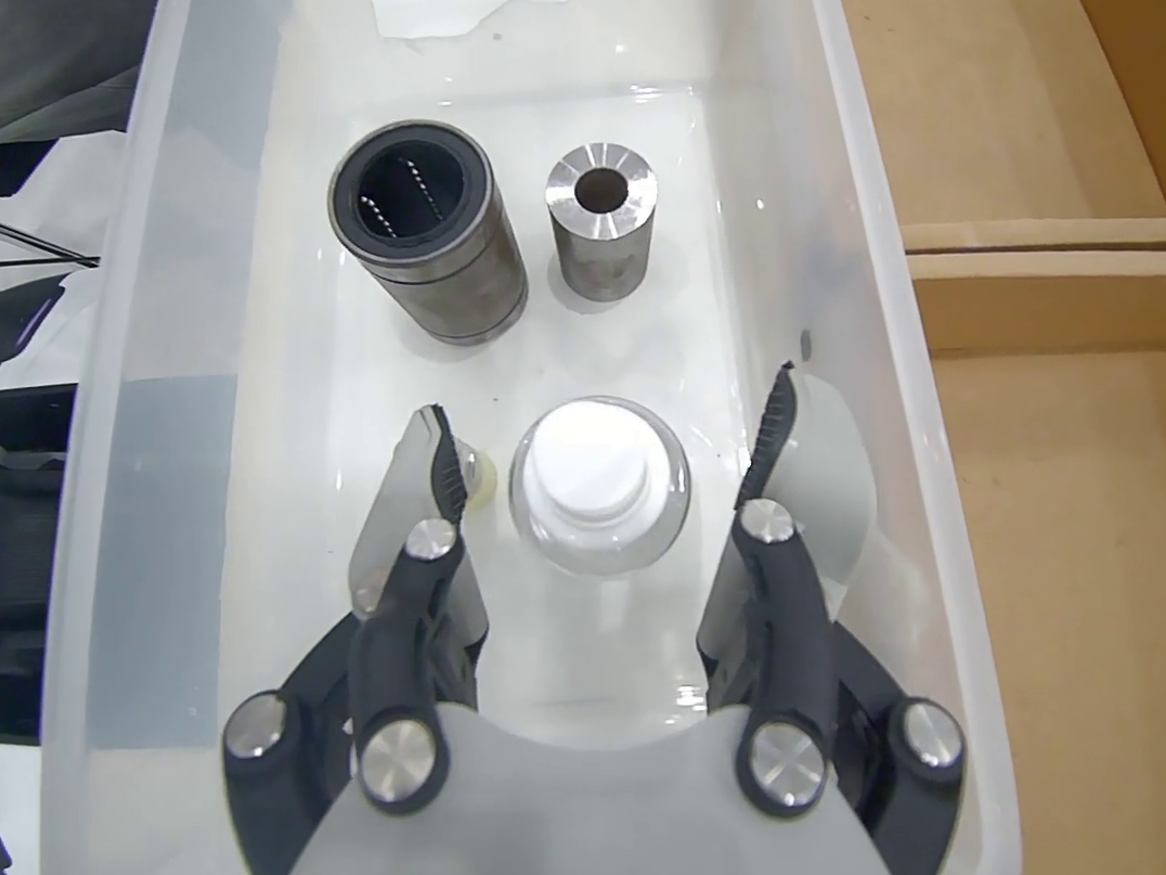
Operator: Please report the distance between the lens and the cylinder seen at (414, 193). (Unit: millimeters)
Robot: The cylinder seen at (414, 193) sits about 182 mm away.
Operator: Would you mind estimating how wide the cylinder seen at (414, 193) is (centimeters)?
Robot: 5 cm or so.
